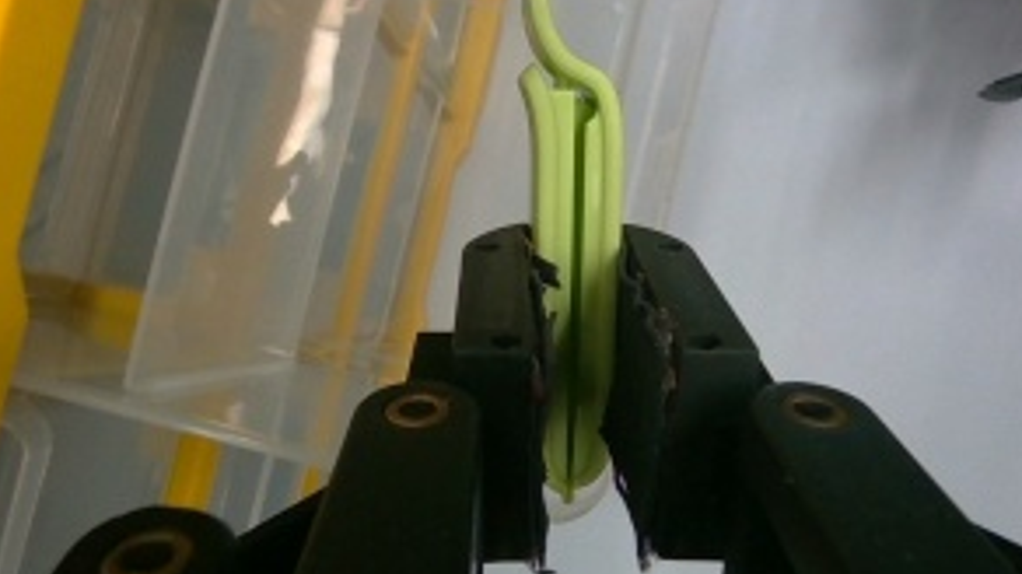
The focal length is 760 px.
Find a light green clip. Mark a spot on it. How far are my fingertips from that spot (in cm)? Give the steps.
Where the fingertips would meet: pixel (569, 310), depth: about 11.2 cm
Light green clip: pixel (568, 96), depth: about 9.9 cm
Forward = object depth - fingertip depth = 9.9 - 11.2 = -1.3 cm
Right of the fingertips: about -0.1 cm
Down from the fingertips: about -2.9 cm
Straight-line distance = sqrt(forward^2 + right^2 + down^2) = sqrt((-1.3)^2 + (-0.1)^2 + (-2.9)^2) = 3.2 cm
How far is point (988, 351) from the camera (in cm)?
37.8
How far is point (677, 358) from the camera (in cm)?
7.7
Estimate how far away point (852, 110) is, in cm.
39.6
